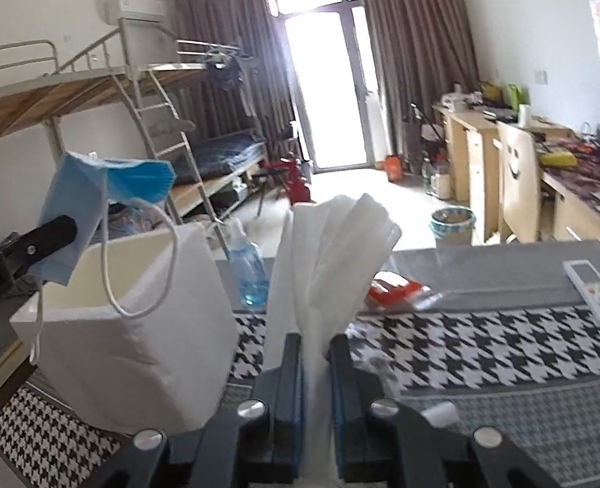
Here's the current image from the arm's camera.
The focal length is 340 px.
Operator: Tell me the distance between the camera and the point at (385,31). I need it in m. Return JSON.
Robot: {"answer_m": 3.04}
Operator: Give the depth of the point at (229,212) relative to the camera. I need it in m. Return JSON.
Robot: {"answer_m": 3.22}
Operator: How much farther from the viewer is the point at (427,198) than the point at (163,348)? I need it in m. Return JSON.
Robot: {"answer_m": 2.52}
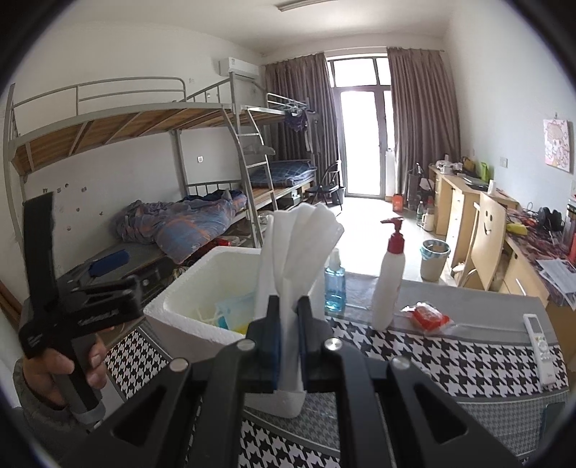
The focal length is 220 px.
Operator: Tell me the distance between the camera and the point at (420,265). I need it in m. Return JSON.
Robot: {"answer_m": 1.63}
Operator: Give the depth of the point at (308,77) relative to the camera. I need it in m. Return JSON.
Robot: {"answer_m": 3.06}
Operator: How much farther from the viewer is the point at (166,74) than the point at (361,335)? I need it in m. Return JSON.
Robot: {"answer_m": 1.46}
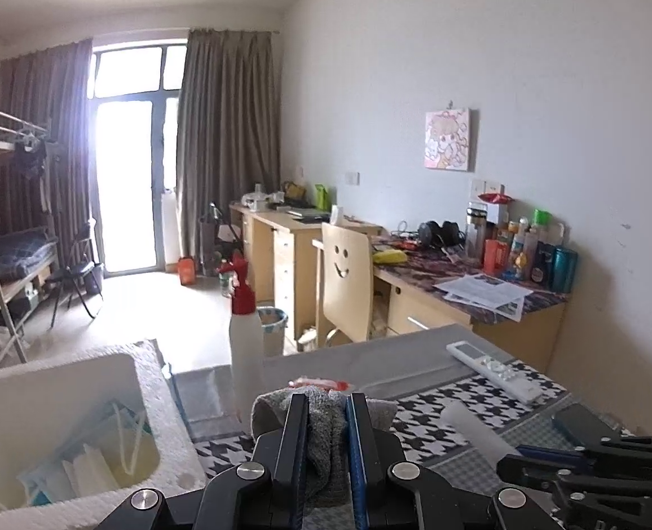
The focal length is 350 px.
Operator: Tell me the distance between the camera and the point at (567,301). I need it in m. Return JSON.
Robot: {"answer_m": 1.03}
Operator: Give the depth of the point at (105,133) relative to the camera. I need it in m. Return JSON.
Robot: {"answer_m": 3.06}
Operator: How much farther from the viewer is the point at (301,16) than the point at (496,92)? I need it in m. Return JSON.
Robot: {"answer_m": 1.72}
